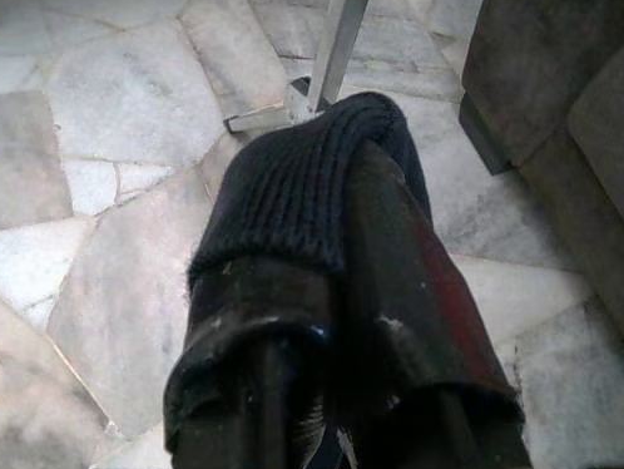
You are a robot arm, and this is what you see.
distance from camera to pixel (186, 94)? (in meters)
About 0.823 meters

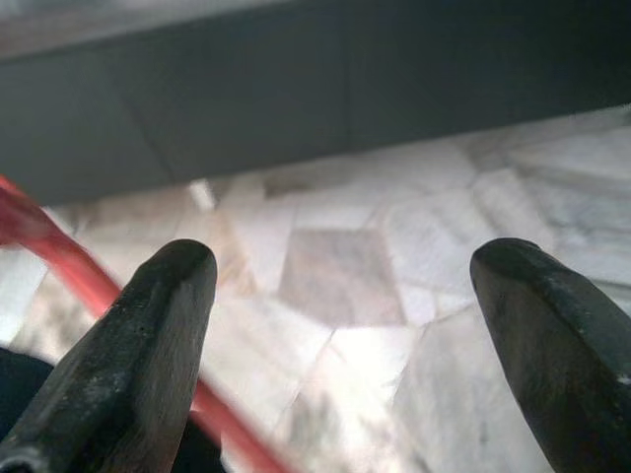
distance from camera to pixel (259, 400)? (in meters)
About 0.798 meters

